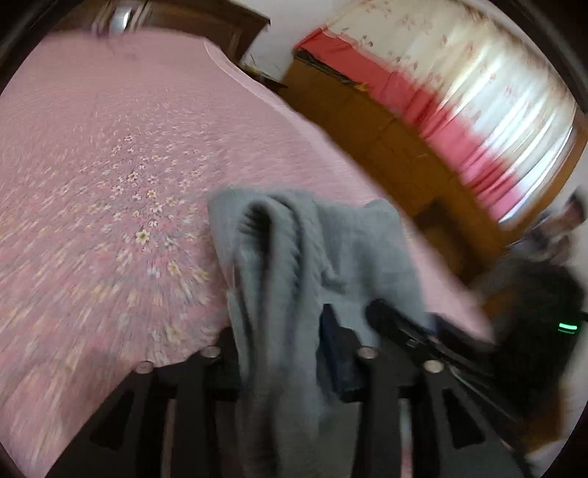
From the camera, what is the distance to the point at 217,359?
7.9 centimetres

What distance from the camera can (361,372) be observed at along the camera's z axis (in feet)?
0.246

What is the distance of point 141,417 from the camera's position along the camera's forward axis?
0.145 feet

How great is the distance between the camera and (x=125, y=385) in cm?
5.5

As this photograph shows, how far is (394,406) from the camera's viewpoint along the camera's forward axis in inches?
2.00

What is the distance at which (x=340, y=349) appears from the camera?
3.47 inches

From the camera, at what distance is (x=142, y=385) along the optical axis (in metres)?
0.058

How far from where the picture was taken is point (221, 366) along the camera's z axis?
7.9 centimetres

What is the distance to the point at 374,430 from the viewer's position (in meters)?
0.044
